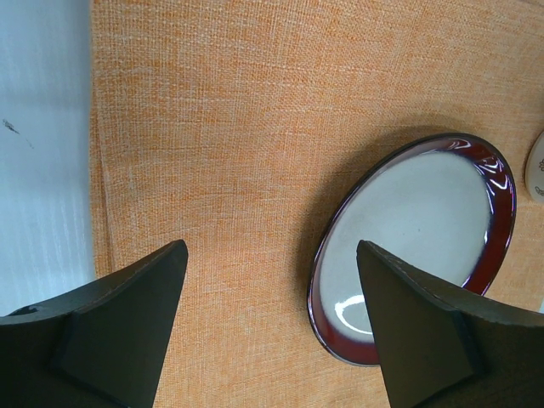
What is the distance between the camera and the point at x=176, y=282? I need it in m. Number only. 0.134
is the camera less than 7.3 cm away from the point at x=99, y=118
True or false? false
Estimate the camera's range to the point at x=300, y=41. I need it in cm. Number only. 17.7
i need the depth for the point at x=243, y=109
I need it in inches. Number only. 7.1
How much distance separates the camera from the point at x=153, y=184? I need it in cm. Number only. 17.5
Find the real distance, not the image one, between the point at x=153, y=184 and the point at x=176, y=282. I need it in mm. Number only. 64
